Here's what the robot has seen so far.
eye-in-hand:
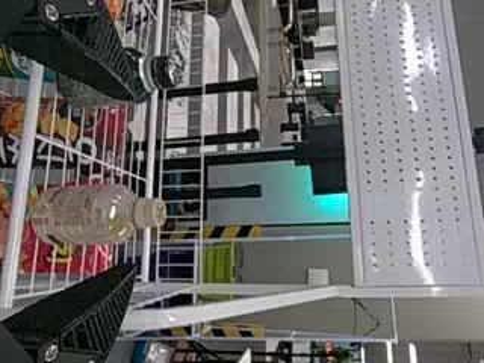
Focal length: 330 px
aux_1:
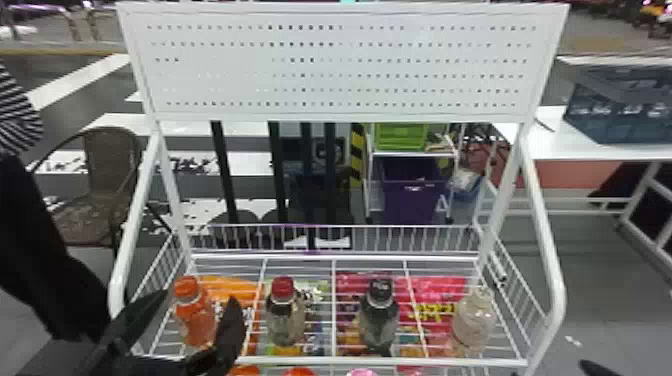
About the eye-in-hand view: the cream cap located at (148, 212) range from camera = 32.9 centimeters
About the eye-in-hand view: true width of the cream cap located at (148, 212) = 3.4 centimeters
